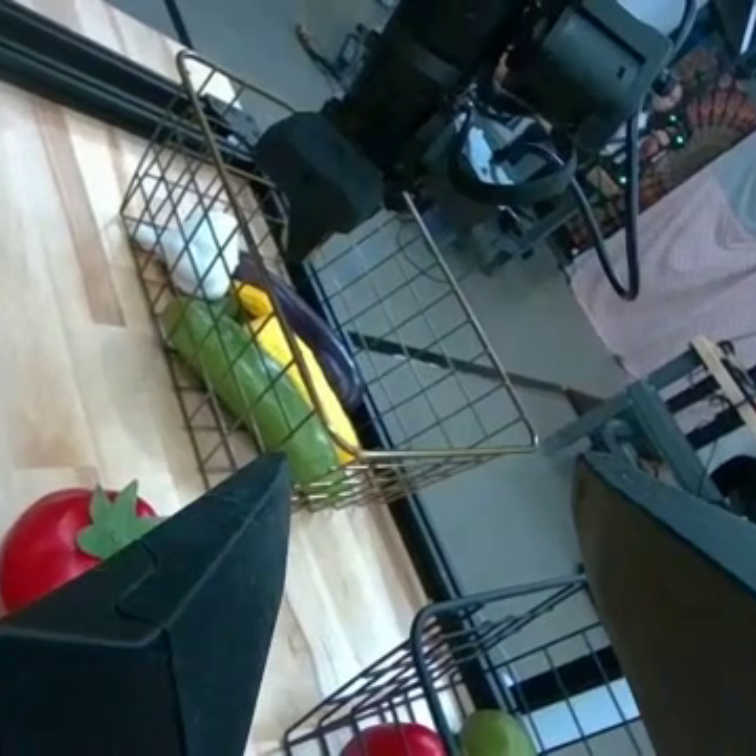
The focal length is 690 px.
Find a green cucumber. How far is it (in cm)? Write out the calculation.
Pixel: (213, 343)
Edge pixels: (176, 301), (329, 471)
Size in pixels = sqrt((329 - 176)^2 + (471 - 301)^2) = 229 px
Real size ≈ 14.3 cm
Distance from the camera = focal length * real size / size in pixels = 690 * 14.3 / 229 = 43.1 cm
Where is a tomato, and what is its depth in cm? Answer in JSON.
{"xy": [78, 523], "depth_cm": 26.1}
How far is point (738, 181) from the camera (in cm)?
399.3
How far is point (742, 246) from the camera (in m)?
3.974
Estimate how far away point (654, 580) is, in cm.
8.5
